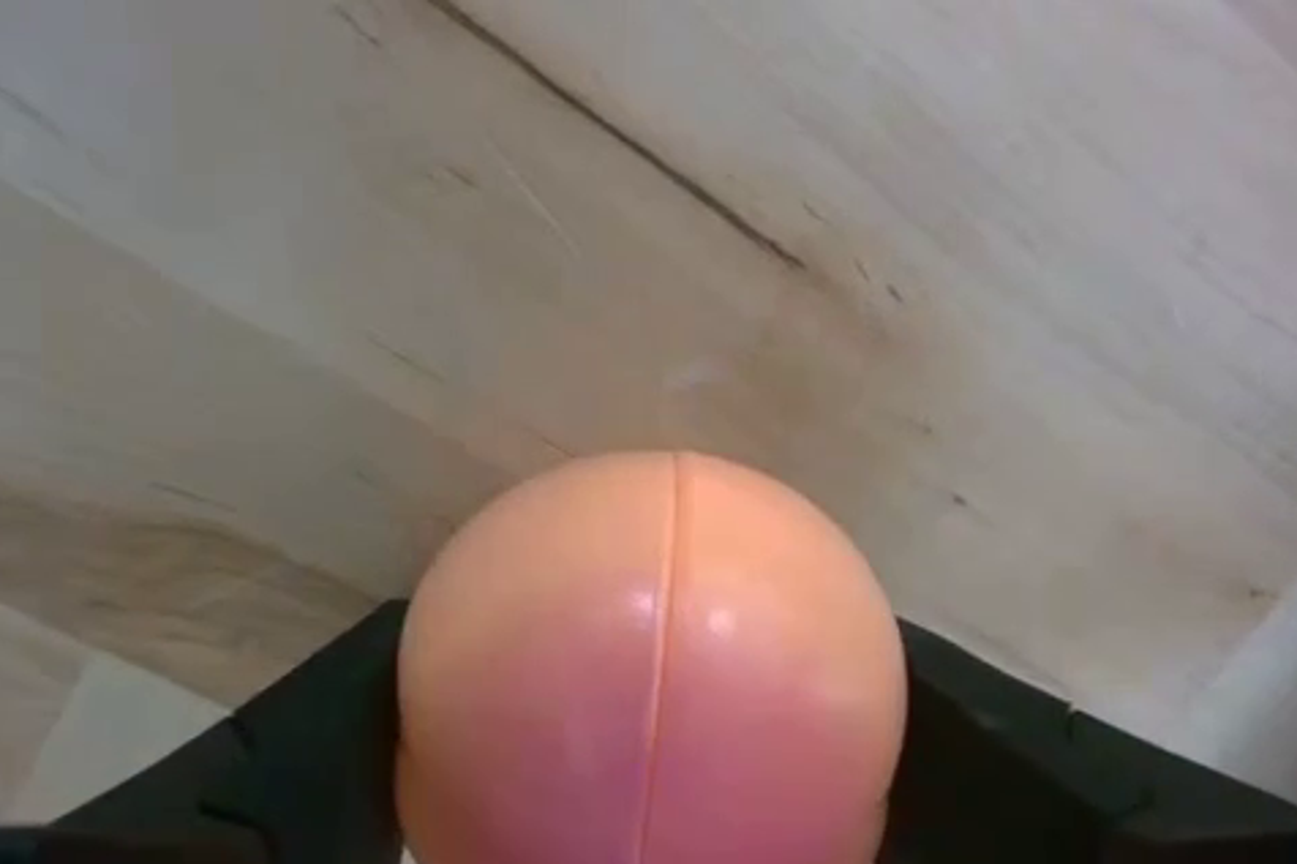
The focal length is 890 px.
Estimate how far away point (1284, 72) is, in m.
0.106
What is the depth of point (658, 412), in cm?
10.9
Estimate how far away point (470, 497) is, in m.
0.109
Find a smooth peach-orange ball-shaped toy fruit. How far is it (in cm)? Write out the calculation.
Location: (652, 715)
Opposite edges: (401, 716), (903, 716)
Span in the image = 903 - 401 = 502 px
Physical span ≈ 4.6 cm
Depth = focal length × physical span / span in the image = 890 × 4.6 / 502 = 8.2 cm
